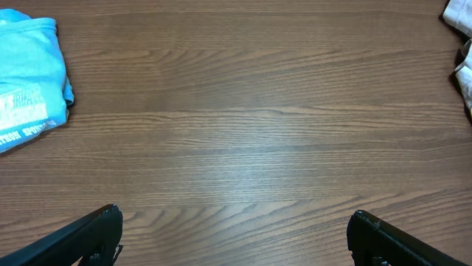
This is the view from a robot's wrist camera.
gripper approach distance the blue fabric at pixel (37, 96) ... 26.5 centimetres
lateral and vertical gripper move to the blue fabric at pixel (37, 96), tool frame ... 29.3 centimetres to the left, 3.2 centimetres down
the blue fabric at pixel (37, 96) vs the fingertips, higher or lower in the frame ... higher
